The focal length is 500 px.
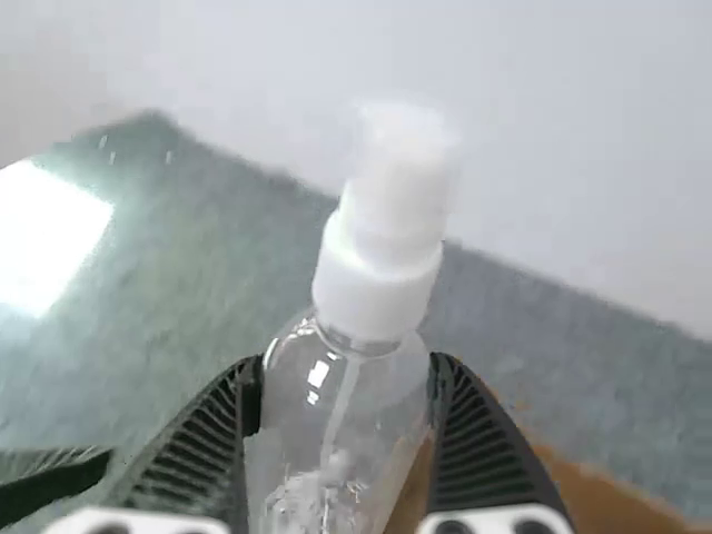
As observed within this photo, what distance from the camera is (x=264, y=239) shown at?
21.21 inches

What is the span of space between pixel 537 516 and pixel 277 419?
2.72 inches

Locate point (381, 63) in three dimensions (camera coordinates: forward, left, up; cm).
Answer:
(50.8, -1.4, 20.7)

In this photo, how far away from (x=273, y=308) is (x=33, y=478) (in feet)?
0.986

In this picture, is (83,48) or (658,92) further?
(83,48)

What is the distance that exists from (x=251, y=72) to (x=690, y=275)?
1.712ft

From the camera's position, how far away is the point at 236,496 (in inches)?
3.33

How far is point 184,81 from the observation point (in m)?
0.678

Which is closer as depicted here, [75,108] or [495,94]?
[495,94]

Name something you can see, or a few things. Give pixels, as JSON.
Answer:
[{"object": "clear bottle", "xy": [335, 413]}]

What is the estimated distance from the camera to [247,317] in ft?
1.512

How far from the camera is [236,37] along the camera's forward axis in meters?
0.583

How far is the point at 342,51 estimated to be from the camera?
0.522 metres

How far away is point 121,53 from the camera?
2.326 ft

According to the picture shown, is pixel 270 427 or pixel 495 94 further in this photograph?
pixel 495 94

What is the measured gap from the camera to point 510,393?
0.437 m

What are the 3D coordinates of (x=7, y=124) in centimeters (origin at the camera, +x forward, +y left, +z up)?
(98.8, 71.0, 28.5)
